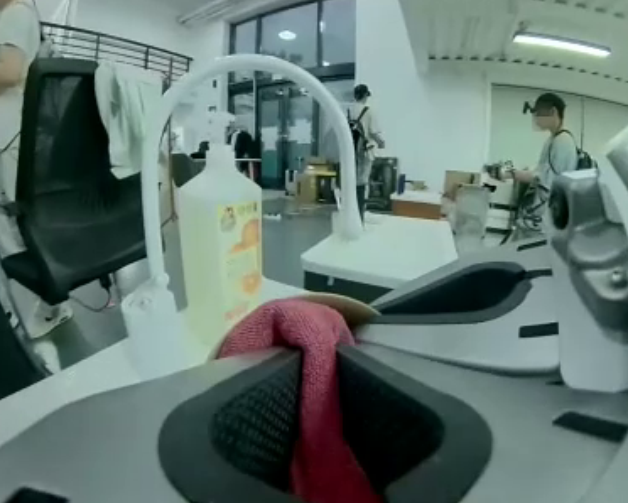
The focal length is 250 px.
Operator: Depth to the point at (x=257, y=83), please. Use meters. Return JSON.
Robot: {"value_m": 4.97}
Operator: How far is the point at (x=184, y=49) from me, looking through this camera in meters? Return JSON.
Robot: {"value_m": 4.67}
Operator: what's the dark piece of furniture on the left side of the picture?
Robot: a black office chair
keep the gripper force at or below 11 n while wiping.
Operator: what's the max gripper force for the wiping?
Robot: the gripper force should be no more than 11 n.
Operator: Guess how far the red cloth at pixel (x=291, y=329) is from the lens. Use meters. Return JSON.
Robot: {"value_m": 0.11}
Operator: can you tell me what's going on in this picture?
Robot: a gripper is holding a piece of fabric near a table with a big bottle on it, in a bright room with a few people in the background.
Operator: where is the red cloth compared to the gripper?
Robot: the red cloth is between the gripper's two jaws.
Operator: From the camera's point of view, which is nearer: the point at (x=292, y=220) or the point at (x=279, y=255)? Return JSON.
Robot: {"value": "point at (x=279, y=255)"}
